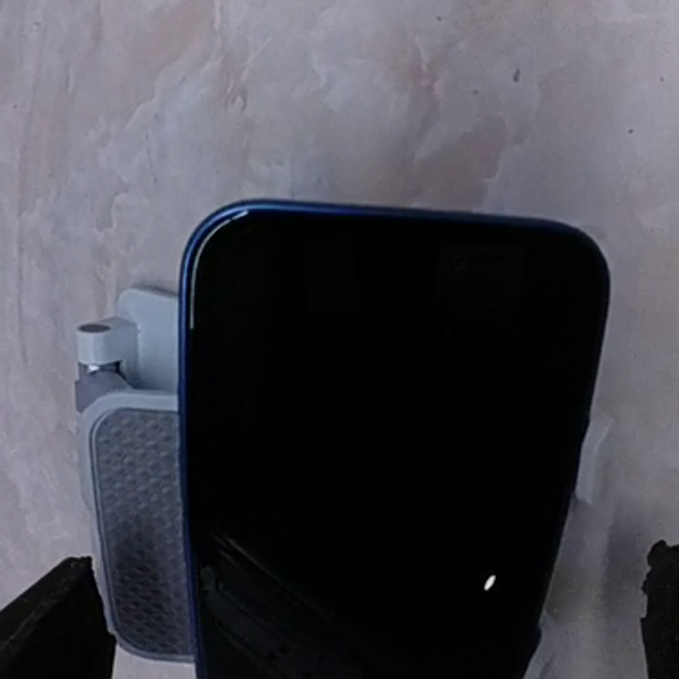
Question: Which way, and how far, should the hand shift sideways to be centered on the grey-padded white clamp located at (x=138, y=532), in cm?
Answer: 4.5 to the left

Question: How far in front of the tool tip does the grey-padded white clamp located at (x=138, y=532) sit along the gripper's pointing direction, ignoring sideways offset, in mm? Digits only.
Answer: 16

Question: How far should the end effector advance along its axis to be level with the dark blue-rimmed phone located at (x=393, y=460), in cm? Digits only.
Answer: 1.6

